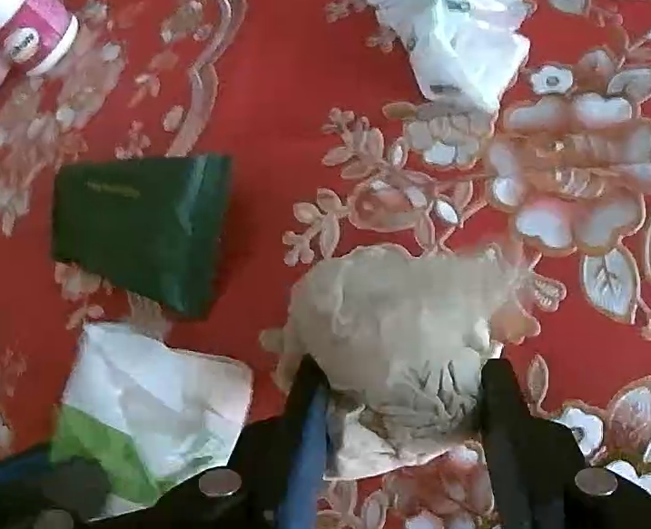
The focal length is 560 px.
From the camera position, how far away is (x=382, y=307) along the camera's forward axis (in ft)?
0.349

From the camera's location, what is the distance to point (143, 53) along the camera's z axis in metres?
0.256

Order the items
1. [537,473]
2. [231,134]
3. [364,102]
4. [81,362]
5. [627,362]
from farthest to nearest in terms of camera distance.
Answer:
[231,134]
[364,102]
[81,362]
[627,362]
[537,473]

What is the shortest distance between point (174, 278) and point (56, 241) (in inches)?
2.84

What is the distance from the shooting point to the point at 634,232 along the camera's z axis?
0.408ft

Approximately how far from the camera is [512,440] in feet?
0.289

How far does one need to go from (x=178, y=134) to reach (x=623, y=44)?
0.166 m

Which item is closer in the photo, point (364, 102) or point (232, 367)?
point (232, 367)

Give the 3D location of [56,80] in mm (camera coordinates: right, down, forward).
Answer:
(-163, -106, 293)

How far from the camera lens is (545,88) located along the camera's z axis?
15.1cm

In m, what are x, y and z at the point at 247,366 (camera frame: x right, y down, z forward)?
(-0.023, 0.029, 0.158)

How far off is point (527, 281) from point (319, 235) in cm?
6.3

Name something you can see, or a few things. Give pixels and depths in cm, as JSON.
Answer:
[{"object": "crumpled beige tissue wad", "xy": [399, 308], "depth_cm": 10.5}, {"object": "crumpled white bag", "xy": [454, 27], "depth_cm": 13.8}]

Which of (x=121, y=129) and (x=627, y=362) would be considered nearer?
(x=627, y=362)

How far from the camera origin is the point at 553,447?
85 mm

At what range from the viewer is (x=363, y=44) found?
0.622ft

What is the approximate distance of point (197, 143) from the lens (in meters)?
0.208

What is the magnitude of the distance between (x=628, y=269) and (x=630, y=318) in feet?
0.041
